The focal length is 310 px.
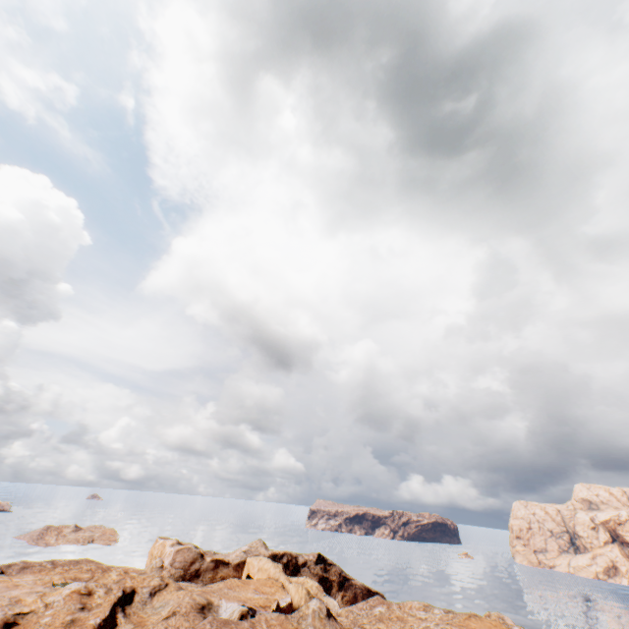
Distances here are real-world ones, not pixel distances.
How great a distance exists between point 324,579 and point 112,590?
166 ft

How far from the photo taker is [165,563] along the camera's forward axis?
2270 inches

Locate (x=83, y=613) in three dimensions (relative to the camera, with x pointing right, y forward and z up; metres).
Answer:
(-22.38, 30.41, -28.93)

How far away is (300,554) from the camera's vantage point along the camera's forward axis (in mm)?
72250

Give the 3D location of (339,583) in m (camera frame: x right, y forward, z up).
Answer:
(5.68, 71.25, -60.90)

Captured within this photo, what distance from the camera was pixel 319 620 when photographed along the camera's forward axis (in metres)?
31.2

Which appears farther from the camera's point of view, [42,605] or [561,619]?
[561,619]

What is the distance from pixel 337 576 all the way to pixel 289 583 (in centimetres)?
2442

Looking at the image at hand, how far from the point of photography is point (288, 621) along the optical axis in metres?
31.6

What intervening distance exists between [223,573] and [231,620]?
3866 cm

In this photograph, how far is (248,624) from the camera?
29203 millimetres

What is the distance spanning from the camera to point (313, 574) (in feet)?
228

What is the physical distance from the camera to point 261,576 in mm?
57062

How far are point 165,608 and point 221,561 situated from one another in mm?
30361

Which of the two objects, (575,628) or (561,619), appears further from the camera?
(561,619)

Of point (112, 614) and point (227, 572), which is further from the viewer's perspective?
point (227, 572)

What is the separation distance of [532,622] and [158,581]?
87.4 metres

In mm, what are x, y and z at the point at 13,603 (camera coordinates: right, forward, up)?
(-29198, 30484, -28055)

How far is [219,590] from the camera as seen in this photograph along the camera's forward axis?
46188 millimetres

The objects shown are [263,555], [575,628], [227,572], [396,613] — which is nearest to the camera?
[396,613]

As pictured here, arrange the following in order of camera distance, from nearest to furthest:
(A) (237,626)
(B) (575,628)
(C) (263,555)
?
(A) (237,626) < (C) (263,555) < (B) (575,628)

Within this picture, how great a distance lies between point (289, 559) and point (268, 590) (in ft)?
77.6

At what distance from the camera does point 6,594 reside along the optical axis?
107 feet
